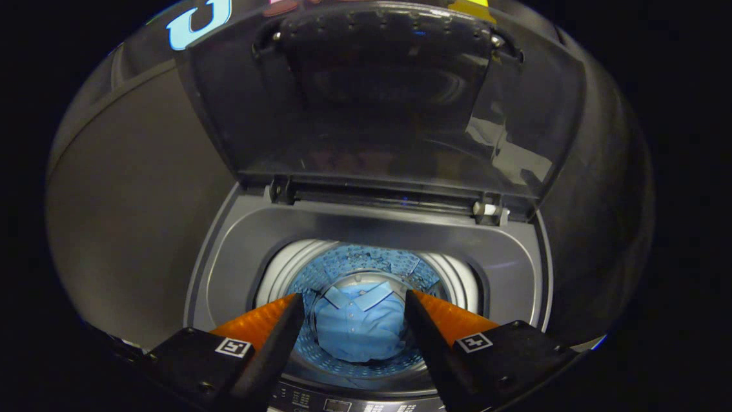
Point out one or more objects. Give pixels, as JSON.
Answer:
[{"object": "top-loading washing machine", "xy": [516, 278]}, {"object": "grey wall", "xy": [129, 213]}, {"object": "light blue collared shirt", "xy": [359, 327]}]

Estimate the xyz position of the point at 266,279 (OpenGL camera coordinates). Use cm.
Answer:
(-13.1, -11.1, -24.3)

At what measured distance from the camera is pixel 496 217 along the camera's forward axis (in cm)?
20.1

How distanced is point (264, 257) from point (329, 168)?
0.534 feet

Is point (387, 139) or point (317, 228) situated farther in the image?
point (317, 228)

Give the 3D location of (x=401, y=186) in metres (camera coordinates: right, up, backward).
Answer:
(0.039, 0.024, -0.225)

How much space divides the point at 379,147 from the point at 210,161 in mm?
240

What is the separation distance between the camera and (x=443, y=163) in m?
0.191

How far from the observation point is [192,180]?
0.208 m

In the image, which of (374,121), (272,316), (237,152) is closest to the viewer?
(272,316)

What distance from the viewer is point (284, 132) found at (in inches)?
7.49

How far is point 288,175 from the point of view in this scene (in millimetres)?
239

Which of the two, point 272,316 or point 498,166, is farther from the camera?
point 498,166

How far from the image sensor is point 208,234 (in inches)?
8.92

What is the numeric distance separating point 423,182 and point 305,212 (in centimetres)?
13.6

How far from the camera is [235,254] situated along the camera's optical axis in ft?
0.710

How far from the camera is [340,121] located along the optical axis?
0.570 feet

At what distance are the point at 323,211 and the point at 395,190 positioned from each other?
0.084 m
